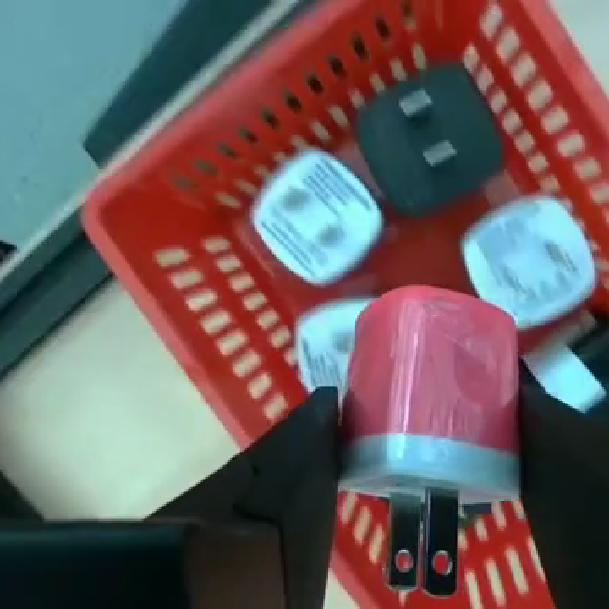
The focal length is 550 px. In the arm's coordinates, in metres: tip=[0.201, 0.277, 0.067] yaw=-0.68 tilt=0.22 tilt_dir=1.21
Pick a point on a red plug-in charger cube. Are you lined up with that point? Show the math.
Red plug-in charger cube: pixel (430, 379)
Going straight down, the gripper lands at: (423, 406)
Error right in the image ≈ 0.000 m
Error up in the image ≈ 0.011 m
Image right, in the arm's axes = (cos(yaw), sin(yaw)) = (cos(-0.68), sin(-0.68)) = (0.778, -0.629)
Image up, in the arm's axes = (-sin(yaw), cos(yaw)) = (0.629, 0.778)
Move = error right × image right + error up × image up = 0.000 × (0.778, -0.629) + 0.011 × (0.629, 0.778) = (0.007, 0.009) m
New position = tip + move = (0.201, 0.277) + (0.007, 0.009) = (0.208, 0.286) m
Distance to move = √(0.007² + 0.009²) = 0.011 m
Lined up (within 0.02 m)? 0.011 < 0.02, so yes
